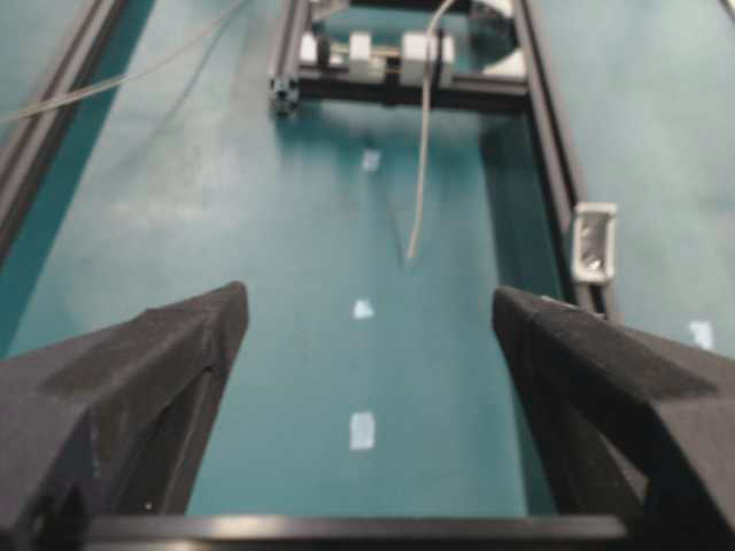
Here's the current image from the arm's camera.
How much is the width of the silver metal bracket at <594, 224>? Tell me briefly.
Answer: About 21 millimeters, judging by the image.
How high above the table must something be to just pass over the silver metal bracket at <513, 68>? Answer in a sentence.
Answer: It reaches 31 millimeters.
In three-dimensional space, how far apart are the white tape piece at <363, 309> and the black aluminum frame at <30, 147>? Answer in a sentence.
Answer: I'd say 221 millimeters.
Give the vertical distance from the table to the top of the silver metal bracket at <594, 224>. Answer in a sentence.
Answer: It reaches 63 millimeters.
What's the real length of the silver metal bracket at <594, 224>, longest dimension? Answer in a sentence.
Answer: My estimate is 39 millimeters.
